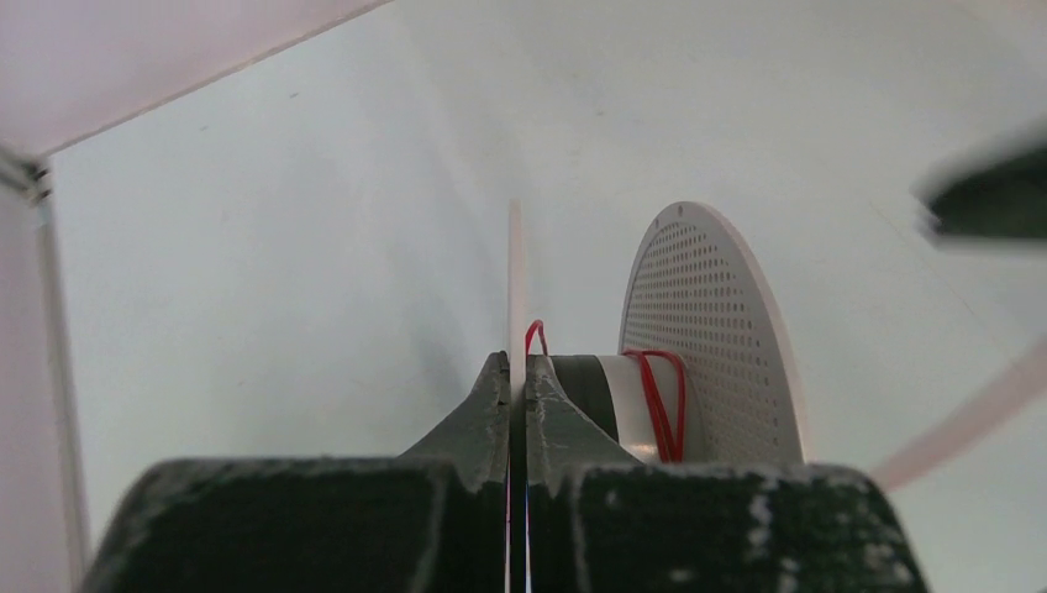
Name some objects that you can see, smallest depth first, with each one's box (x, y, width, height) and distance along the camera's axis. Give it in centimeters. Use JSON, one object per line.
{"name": "red wire", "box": [624, 350, 62, 112], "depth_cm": 16.5}
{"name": "perforated beige disc", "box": [620, 203, 184, 259], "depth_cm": 17.4}

